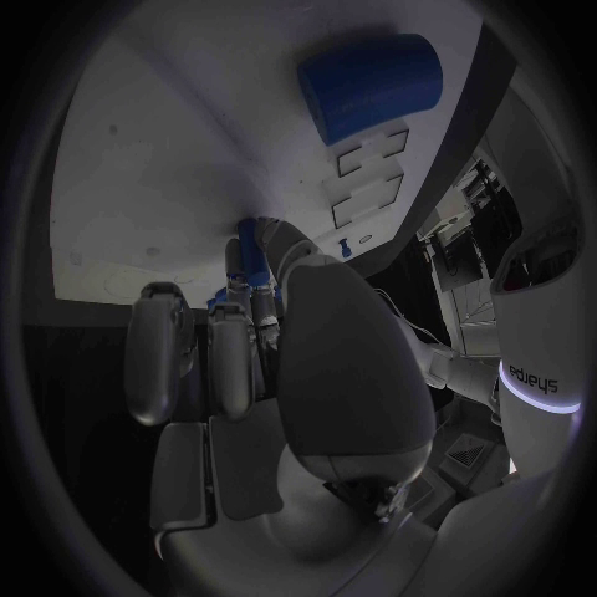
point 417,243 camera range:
116.4 centimetres
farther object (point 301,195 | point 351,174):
point 301,195
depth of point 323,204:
15.1 centimetres
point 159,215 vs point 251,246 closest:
point 159,215
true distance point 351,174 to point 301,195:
4.4 centimetres
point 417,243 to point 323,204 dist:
146.1 centimetres
